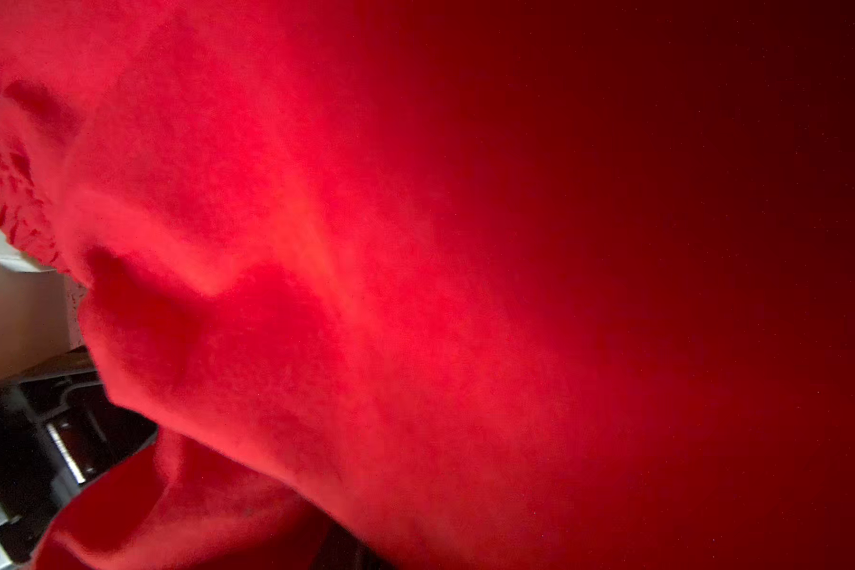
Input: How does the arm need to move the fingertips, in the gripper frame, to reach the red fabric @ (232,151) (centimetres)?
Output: left: 2.9 centimeters / up: 8.0 centimeters / forward: 0.1 centimeters
